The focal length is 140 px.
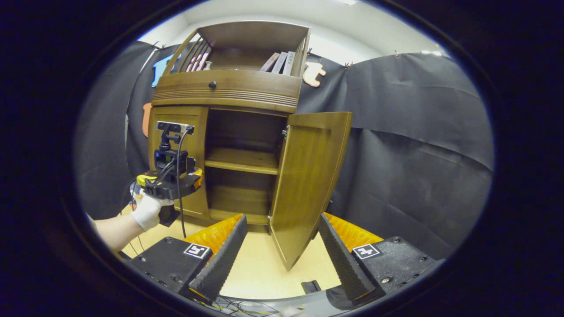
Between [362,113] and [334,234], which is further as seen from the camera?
[362,113]

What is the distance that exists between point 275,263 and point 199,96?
90.1cm

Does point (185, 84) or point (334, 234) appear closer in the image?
point (334, 234)

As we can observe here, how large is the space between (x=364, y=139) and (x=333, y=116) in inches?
31.96

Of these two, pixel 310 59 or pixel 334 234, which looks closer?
pixel 334 234

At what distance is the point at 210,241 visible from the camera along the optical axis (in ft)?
0.28

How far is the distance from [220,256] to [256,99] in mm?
542

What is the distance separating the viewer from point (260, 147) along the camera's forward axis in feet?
3.34

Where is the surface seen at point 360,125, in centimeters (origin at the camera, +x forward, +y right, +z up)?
(93.5, 59.5, 31.8)

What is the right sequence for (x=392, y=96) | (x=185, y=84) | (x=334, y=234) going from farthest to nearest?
(x=392, y=96)
(x=185, y=84)
(x=334, y=234)

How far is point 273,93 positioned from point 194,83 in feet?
1.12

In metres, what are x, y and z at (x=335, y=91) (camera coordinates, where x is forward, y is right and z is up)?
(1.188, 0.538, 0.805)

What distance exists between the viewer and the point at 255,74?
0.45 m

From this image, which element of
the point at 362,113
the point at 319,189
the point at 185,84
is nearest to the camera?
the point at 319,189

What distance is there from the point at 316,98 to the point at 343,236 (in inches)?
50.59

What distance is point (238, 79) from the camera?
442 millimetres

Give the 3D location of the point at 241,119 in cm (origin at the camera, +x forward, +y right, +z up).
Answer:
(92.3, -29.1, 33.7)

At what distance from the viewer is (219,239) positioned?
90 mm

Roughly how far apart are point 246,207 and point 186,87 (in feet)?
2.68

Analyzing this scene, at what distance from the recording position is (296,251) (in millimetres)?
346

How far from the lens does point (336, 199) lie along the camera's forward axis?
42.79 inches

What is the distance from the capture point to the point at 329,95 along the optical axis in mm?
1181

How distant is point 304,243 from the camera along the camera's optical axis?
312mm
